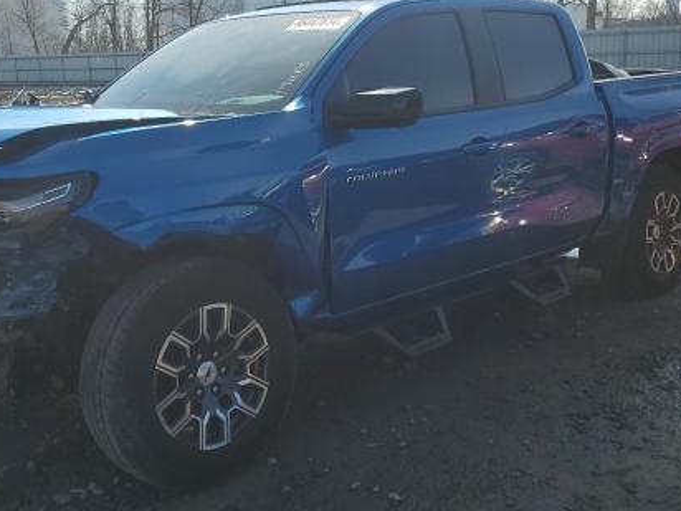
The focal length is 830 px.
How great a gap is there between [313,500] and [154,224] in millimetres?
1243

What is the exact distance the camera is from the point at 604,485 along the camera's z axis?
11.3 feet

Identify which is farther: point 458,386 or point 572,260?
point 572,260

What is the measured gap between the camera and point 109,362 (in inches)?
115

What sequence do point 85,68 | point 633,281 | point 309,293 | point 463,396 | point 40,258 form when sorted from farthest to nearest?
point 85,68
point 633,281
point 463,396
point 309,293
point 40,258

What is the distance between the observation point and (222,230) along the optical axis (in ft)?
10.5

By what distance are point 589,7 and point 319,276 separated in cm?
4565

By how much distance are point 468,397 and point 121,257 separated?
2.00 metres

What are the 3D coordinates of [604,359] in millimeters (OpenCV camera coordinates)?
(1447, 571, 4775)

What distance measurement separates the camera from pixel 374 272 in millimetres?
3749

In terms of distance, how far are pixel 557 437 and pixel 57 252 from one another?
2.33 m

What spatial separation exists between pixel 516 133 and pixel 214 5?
6876cm

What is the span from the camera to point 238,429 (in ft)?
11.0

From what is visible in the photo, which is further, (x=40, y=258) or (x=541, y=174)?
(x=541, y=174)

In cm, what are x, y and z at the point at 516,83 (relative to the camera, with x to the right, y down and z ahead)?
(95, -93, 456)

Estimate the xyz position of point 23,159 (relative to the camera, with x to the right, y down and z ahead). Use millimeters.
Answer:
(-1094, -331, 2792)

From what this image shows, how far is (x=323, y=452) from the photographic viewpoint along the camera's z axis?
3.65 m

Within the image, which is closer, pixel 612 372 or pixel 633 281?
pixel 612 372

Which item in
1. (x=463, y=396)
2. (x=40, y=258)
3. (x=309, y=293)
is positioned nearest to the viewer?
(x=40, y=258)

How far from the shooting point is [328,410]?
160 inches

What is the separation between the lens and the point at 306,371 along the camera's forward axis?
4.58 metres

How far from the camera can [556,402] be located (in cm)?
420

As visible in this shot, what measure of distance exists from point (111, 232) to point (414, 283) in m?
1.58
